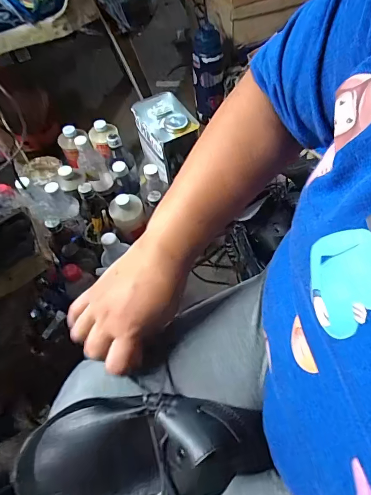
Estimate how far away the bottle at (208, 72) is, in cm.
106.9
